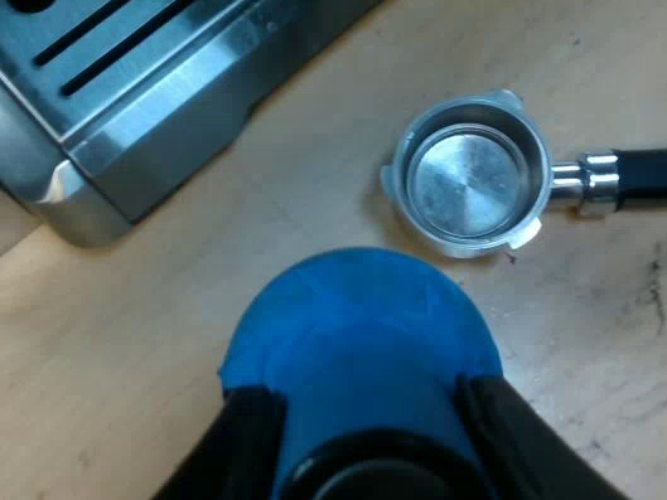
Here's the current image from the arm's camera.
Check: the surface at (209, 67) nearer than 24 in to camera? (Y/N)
Y.
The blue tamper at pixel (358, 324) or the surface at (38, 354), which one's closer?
The blue tamper at pixel (358, 324).
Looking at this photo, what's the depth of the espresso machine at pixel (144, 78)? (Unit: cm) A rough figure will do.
28 cm.
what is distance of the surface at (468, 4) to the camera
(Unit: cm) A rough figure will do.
35 cm.
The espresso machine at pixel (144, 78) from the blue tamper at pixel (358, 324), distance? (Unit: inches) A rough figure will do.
7 in.
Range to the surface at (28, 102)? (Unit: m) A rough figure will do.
0.27 m.
